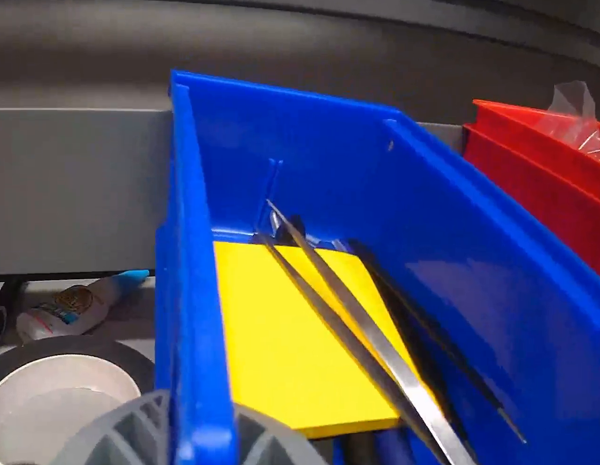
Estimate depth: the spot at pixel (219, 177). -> 8.4 inches
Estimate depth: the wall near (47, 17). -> 9.8 inches
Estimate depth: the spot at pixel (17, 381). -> 8.0 inches
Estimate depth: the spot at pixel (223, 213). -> 8.7 inches
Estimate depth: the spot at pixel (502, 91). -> 13.6 inches
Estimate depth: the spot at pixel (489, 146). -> 9.5 inches
